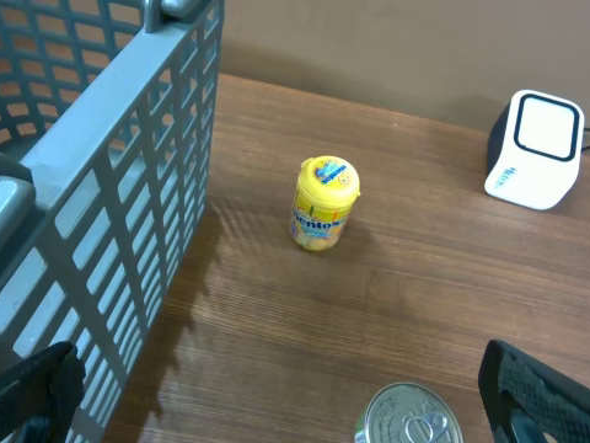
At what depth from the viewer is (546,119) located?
486mm

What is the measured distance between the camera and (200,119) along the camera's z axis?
0.27 meters

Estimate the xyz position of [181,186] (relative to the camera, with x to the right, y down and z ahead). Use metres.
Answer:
(-0.077, -0.024, 0.268)

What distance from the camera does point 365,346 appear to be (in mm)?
368

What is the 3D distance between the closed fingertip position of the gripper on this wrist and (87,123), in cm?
8.4

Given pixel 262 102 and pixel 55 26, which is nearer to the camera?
pixel 55 26

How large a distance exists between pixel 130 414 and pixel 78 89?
292 mm

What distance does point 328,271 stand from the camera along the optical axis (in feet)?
1.35

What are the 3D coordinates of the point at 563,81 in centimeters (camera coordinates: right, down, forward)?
(35.3, -18.4, 53.1)

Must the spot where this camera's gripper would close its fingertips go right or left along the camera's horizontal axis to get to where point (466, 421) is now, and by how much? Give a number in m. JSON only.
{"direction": "right", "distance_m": 0.150}

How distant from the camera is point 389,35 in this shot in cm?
52.6

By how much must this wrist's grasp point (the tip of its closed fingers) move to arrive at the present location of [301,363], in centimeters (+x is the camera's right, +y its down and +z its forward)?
(1.0, 9.1, 25.6)

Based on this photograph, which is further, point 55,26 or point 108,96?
point 55,26

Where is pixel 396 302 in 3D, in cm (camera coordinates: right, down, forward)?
(10.1, 8.0, 40.0)

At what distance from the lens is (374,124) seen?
22.29 inches

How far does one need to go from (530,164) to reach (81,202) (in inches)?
18.87

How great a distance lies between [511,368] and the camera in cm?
8.3

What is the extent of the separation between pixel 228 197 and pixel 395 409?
272 millimetres

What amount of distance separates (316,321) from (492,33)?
418mm

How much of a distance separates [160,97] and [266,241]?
0.822 feet

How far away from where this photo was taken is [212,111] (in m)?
0.29

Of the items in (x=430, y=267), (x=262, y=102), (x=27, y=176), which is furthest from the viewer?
(x=262, y=102)

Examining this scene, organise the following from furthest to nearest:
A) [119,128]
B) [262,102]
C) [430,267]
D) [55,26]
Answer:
[262,102], [430,267], [55,26], [119,128]

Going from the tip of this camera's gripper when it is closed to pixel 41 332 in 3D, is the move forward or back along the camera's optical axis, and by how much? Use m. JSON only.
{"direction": "forward", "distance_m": 0.044}

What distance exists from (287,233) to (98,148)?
33.1 cm

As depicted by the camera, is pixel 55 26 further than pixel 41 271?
Yes

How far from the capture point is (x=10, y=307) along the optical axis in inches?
4.60
